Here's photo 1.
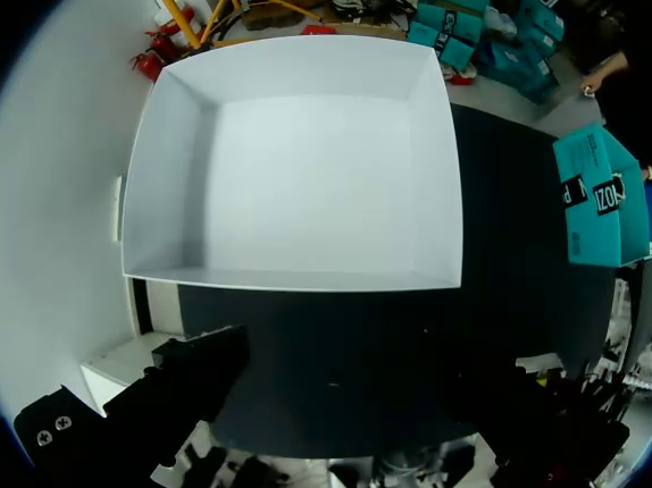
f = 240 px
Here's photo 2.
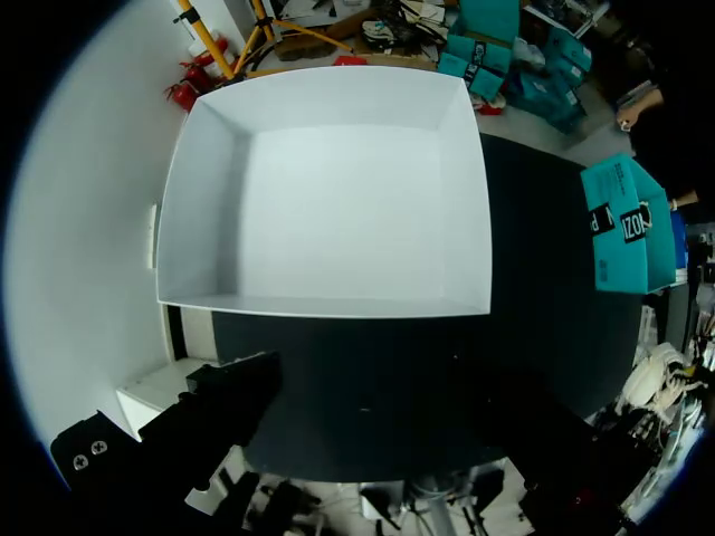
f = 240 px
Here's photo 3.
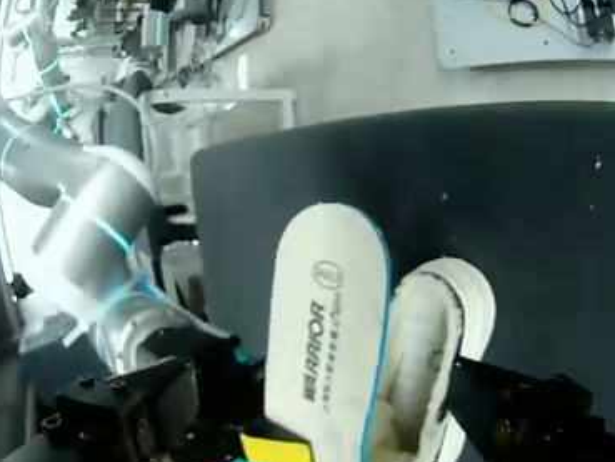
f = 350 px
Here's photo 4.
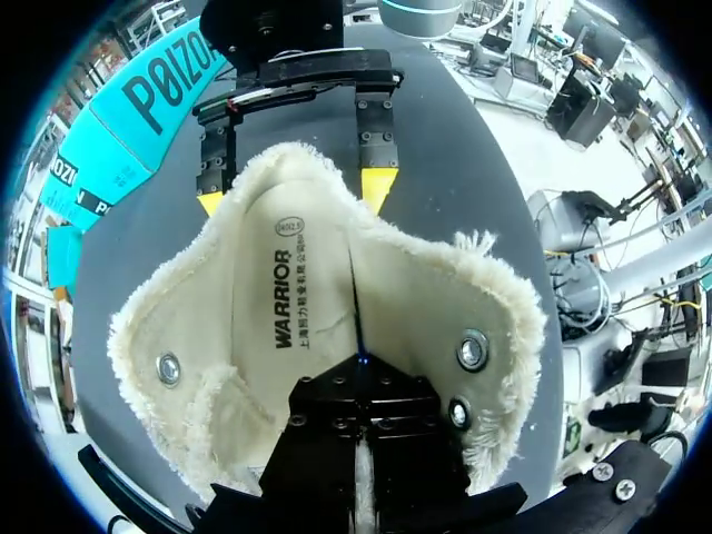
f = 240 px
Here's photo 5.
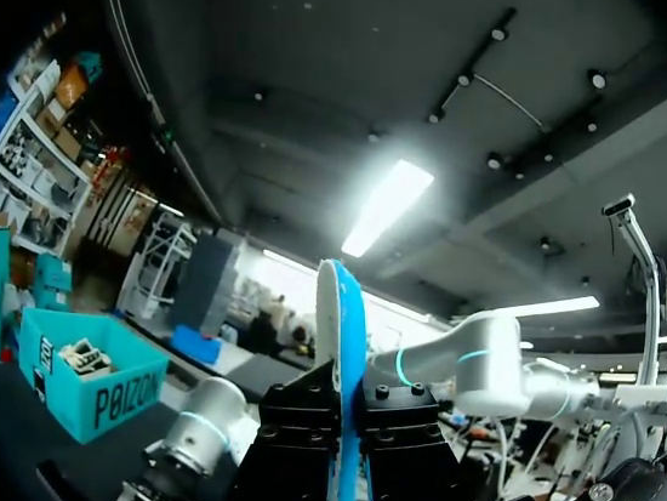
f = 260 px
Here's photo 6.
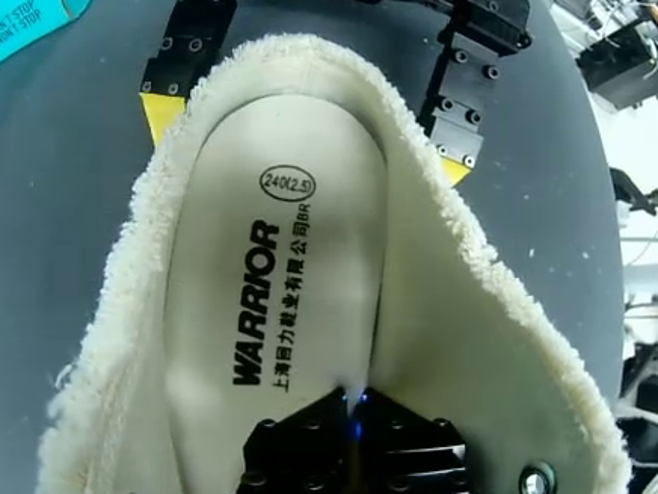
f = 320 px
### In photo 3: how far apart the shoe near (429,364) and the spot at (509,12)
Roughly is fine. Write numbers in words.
Eighty-nine centimetres

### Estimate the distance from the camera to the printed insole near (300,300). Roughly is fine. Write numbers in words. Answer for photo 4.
Twelve centimetres

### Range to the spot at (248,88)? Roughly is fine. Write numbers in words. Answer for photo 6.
Nine centimetres

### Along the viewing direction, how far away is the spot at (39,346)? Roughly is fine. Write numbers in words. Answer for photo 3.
One hundred thirty-six centimetres

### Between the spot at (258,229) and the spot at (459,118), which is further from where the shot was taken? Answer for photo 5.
The spot at (258,229)

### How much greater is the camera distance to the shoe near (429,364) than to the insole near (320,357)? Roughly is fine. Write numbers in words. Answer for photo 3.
Fourteen centimetres

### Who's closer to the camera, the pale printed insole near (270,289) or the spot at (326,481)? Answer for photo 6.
The spot at (326,481)

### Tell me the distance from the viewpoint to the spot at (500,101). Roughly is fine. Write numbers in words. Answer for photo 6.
Sixteen centimetres

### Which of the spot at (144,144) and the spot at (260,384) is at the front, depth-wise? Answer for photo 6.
The spot at (260,384)

